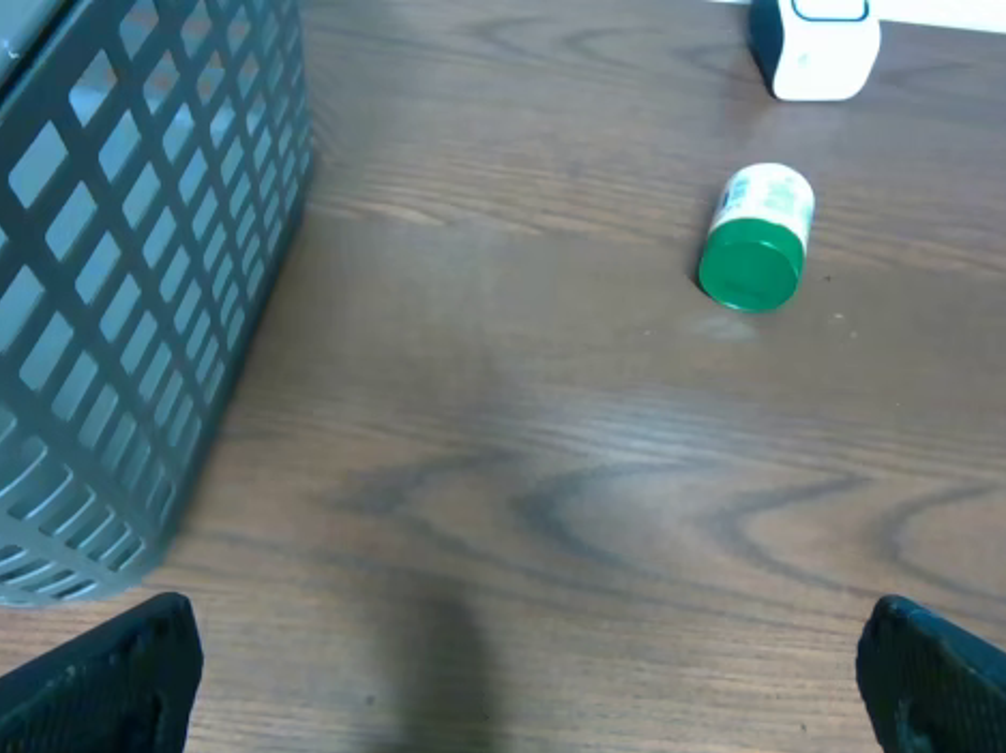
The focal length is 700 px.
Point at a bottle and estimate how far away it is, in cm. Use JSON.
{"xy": [760, 228], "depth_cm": 45.0}
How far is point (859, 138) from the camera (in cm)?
60.8
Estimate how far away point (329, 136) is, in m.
0.55
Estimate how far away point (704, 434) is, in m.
0.44
